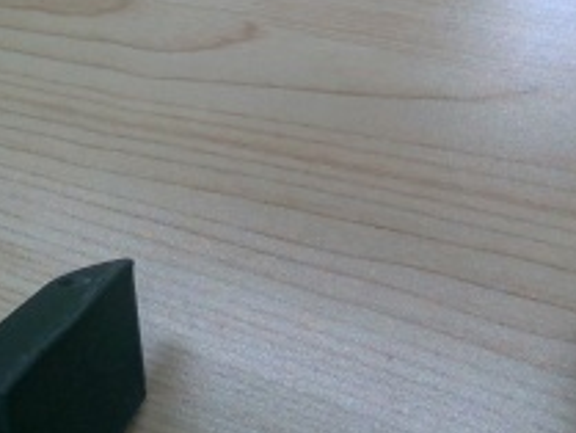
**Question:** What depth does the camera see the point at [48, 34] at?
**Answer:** 151mm.

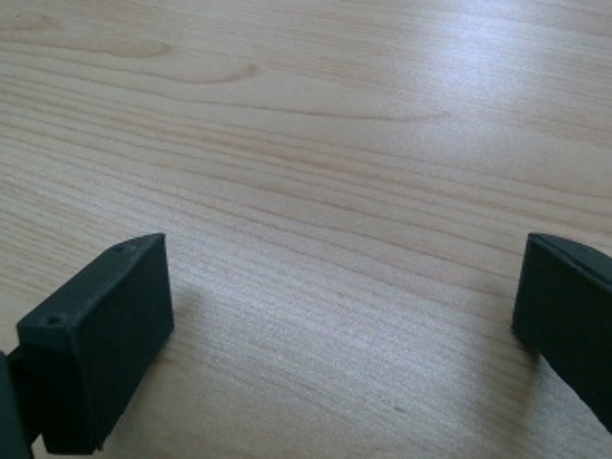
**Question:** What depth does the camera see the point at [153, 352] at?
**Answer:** 86mm.

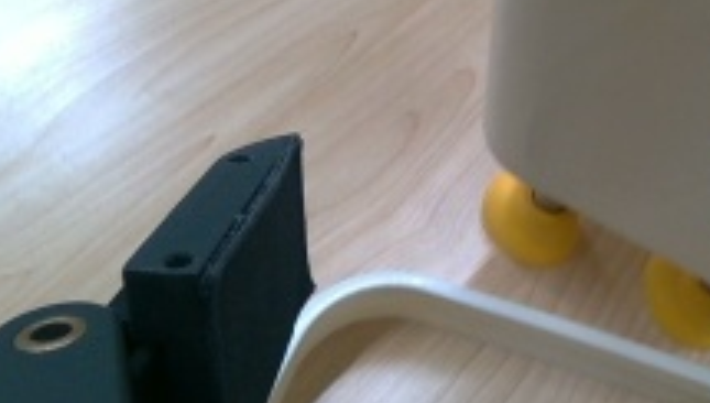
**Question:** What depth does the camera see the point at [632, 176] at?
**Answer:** 194mm.

